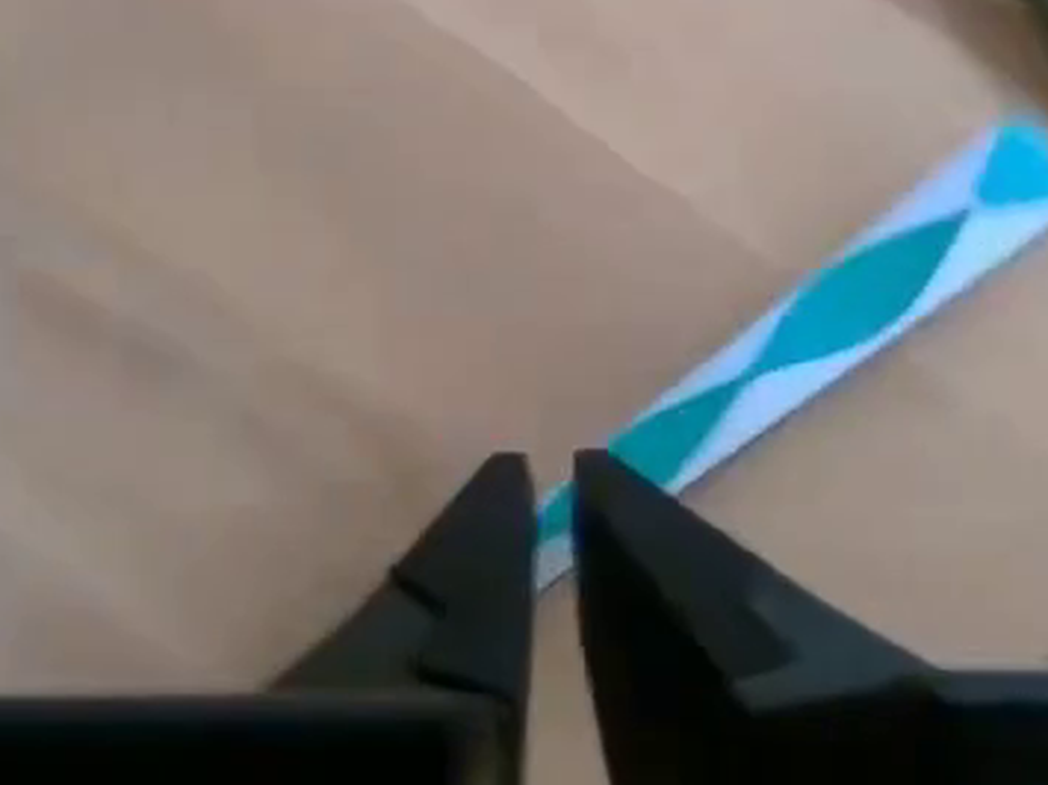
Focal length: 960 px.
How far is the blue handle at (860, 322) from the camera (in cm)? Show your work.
True size ≈ 1.3 cm
Opposite edges: (824, 271), (881, 350)
Size in pixels = √((881 - 824)² + (350 - 271)²) = 97 px
Depth = focal length · true size / size in pixels = 960 · 1.3 / 97 = 12.9 cm
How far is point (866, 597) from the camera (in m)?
0.126
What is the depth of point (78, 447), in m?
0.128
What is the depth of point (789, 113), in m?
0.139
